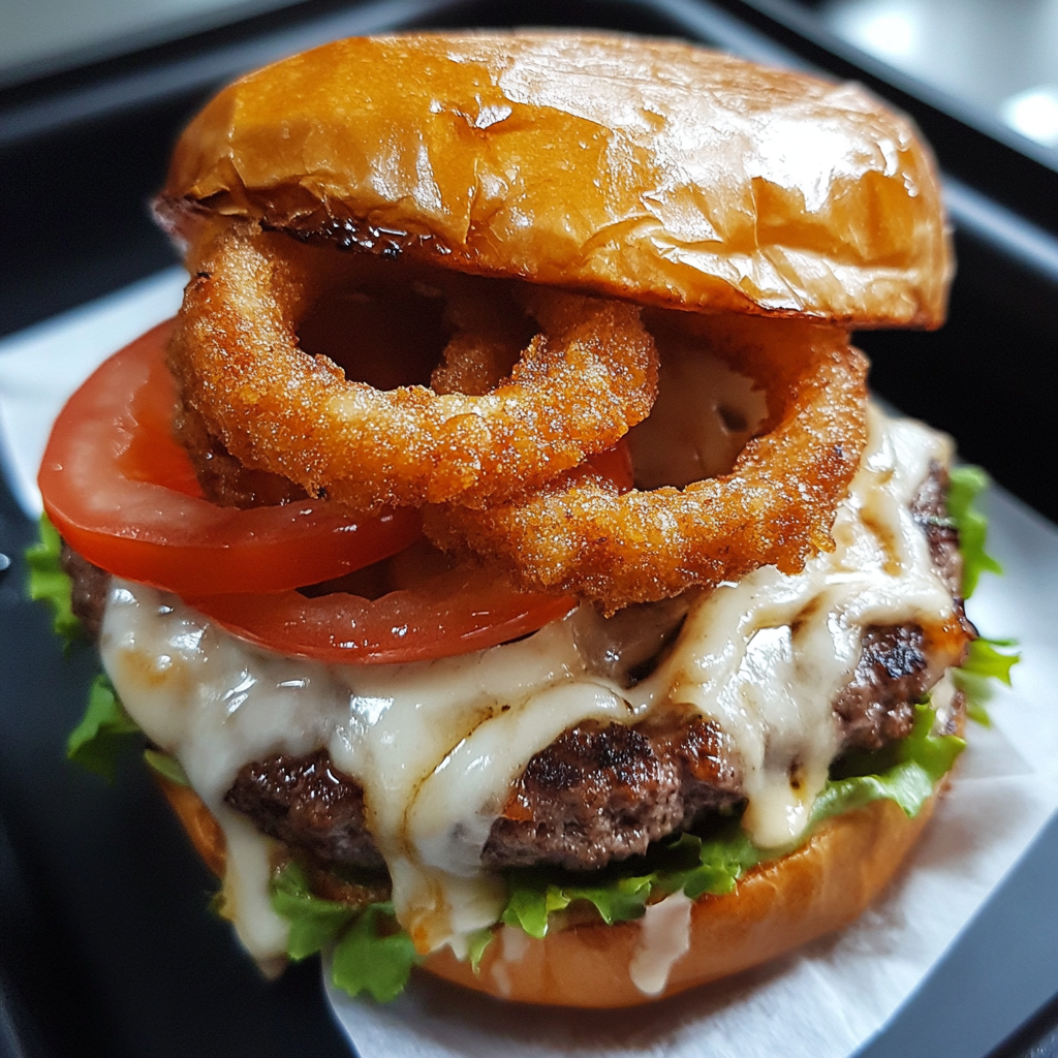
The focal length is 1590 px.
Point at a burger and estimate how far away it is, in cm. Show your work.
Pixel: (529, 515)
Endpoints: (522, 33), (536, 996)
Size in the image = √((536 - 522)² + (996 - 33)²) = 963 px
Actual size ≈ 12.5 cm
Depth = focal length × actual size / size in the image = 1590 × 12.5 / 963 = 20.6 cm
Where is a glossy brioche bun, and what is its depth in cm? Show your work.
Pixel: (583, 173)
Endpoints: (189, 128), (938, 217)
Size in the image = √((938 - 189)² + (217 - 128)²) = 754 px
Actual size ≈ 9.4 cm
Depth = focal length × actual size / size in the image = 1590 × 9.4 / 754 = 19.8 cm
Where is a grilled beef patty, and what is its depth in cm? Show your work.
Pixel: (589, 756)
Endpoints: (234, 807), (938, 674)
Size in the image = √((938 - 234)² + (807 - 674)²) = 716 px
Actual size ≈ 9.2 cm
Depth = focal length × actual size / size in the image = 1590 × 9.2 / 716 = 20.4 cm
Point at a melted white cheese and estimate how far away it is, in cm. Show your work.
Pixel: (526, 704)
Endpoints: (195, 780), (952, 609)
Size in the image = √((952 - 195)² + (780 - 609)²) = 776 px
Actual size ≈ 10.1 cm
Depth = focal length × actual size / size in the image = 1590 × 10.1 / 776 = 20.7 cm
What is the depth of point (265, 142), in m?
0.199
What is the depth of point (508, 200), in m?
0.192
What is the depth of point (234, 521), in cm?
20.4
